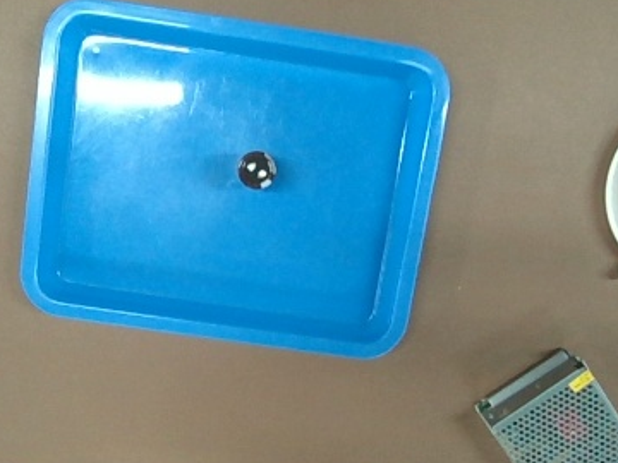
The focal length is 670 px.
Input: Looking at this photo, what's the depth of the capacitor at (258,172)?
Output: 527 millimeters
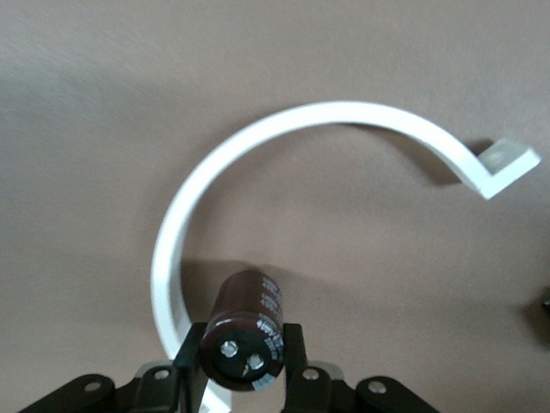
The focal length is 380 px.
Input: Looking at this photo, what's the depth of the white curved clip at (232,149)?
Output: 148 millimeters
